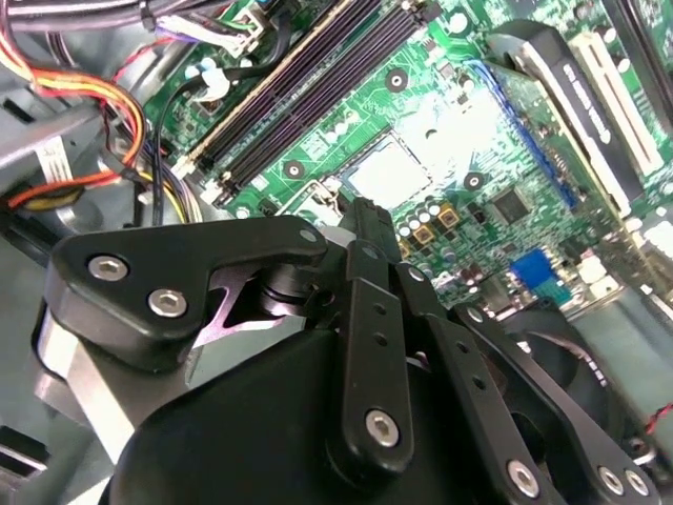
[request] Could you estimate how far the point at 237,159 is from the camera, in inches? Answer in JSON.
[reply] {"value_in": 9.3}
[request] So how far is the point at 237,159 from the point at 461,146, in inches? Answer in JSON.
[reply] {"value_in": 5.0}
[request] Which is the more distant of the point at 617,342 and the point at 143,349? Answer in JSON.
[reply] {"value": "point at 617,342"}
